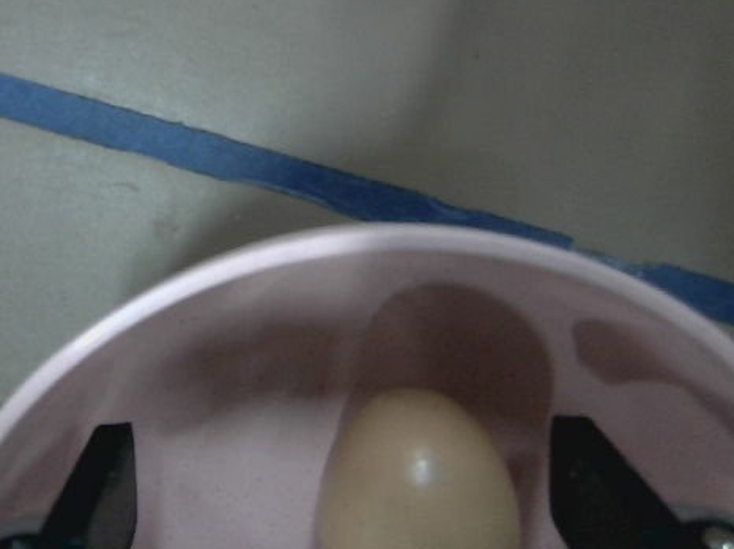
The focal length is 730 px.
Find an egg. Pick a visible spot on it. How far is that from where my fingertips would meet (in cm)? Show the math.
Where the fingertips would meet: at (337, 444), depth ≈ 16.0 cm
Egg: at (415, 480), depth ≈ 14.9 cm
Ahead = object depth - fingertip depth = 14.9 - 16.0 = -1.1 cm
Right of the fingertips ≈ 1.5 cm
Down from the fingertips ≈ 0.3 cm
Straight-line distance = sqrt(ahead^2 + right^2 + down^2) = sqrt((-1.1)^2 + 1.5^2 + 0.3^2) = 1.9 cm
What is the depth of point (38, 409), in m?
0.132
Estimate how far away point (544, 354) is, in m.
0.157
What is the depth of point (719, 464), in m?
0.133
